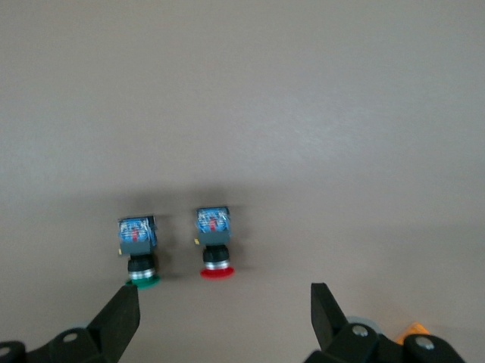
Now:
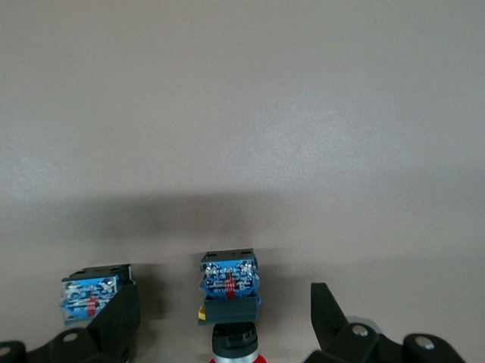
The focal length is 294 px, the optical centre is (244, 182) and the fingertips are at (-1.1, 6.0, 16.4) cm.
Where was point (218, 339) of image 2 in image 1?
[206, 254]
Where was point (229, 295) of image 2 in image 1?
[212, 230]
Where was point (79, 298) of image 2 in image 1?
[127, 231]
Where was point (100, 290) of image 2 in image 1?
[139, 227]
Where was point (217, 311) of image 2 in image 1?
[205, 237]
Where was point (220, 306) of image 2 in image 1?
[207, 235]
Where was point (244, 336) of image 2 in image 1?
[220, 251]
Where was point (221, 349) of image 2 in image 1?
[208, 259]
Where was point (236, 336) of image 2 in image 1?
[215, 251]
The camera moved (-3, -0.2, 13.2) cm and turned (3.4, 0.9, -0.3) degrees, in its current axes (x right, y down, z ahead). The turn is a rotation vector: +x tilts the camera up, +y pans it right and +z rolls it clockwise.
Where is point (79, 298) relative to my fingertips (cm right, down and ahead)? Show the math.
In image 1: (127, 231)
Lens distortion: small
With the camera's turn undone = (127, 231) rotated by (-3.4, -0.9, 0.3) degrees = (120, 249)
Disparity in y = 249 - 298 = -49 px
Pixels from centre = 249 - 182 = 67 px
Depth = (focal length * move down - pixels from centre * move ahead) / disparity = (294 * (-0.2) - 67 * 13.2) / (-49) = (-58.8 - 884.4) / (-49) = -943.2 / (-49) = 19.2 cm
Right of the camera: about -10.9 cm
Down from the camera: about 7.7 cm
From the fingertips = (right, down, depth) - fingertips = (-10.9, 7.7, 19.2) - (-1.1, 6.0, 16.4) = (-9.8, 1.7, 2.8) cm
Would closing now pinch that exact spot? no
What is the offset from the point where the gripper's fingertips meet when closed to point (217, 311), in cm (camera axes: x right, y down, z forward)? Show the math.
In image 1: (205, 237)
Lens distortion: small
With the camera's turn undone = (205, 237) rotated by (-3.4, -0.9, 0.3) degrees = (199, 255)
Disparity in y = 255 - 311 = -56 px
Pixels from centre = 255 - 182 = 73 px
Depth = (focal length * move down - pixels from centre * move ahead) / disparity = (294 * (-0.2) - 73 * 13.2) / (-56) = (-58.8 - 963.6) / (-56) = -1022.4 / (-56) = 18.3 cm
Right of the camera = (x - centre x) * depth / focal length = (217 - 244) * 18.3 / 294 = -1.7 cm
Down from the camera = (y - centre y) * depth / focal length = (311 - 182) * 18.3 / 294 = 8.0 cm
From the fingertips = (right, down, depth) - fingertips = (-1.7, 8.0, 18.3) - (-1.1, 6.0, 16.4) = (-0.6, 2.0, 1.9) cm
Would closing now pinch that exact spot? no
